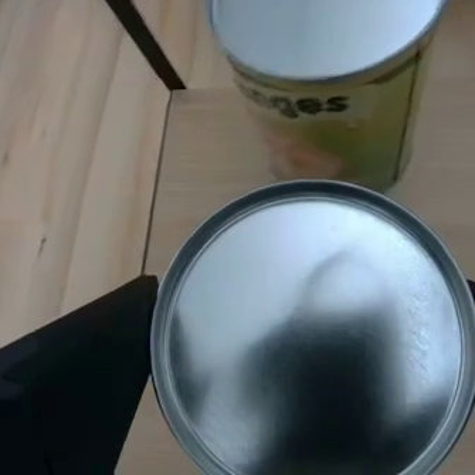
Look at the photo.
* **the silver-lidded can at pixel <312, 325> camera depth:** 0.09 m
